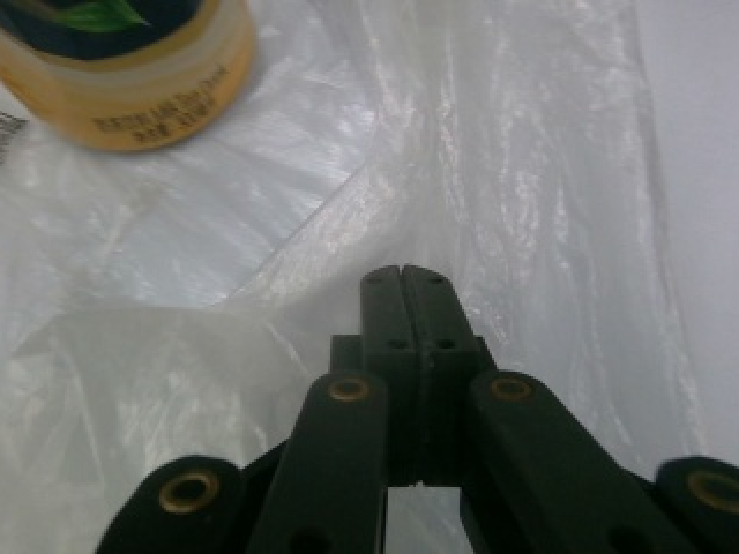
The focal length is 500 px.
**Locate a plastic bag and estimate the distance from the camera (m).**
(509, 174), 0.115 m

**What's the depth of point (24, 425) in this frame?**
0.092 m

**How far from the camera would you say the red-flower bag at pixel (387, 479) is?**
Not in this picture

